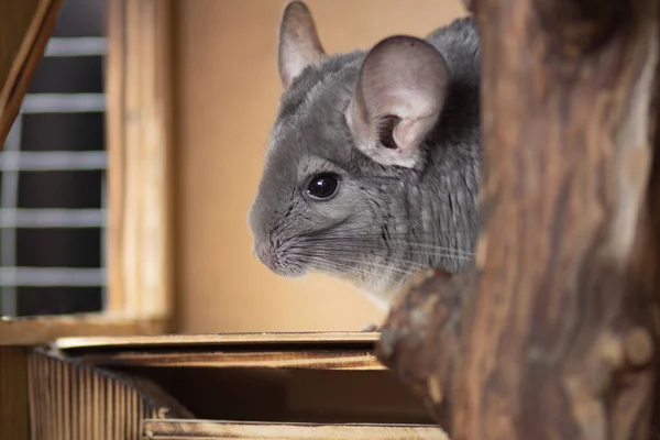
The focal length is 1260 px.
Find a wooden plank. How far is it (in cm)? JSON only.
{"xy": [222, 340], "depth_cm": 53.2}
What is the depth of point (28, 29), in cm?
57.1
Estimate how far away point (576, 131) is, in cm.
36.4
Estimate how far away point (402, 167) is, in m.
0.55
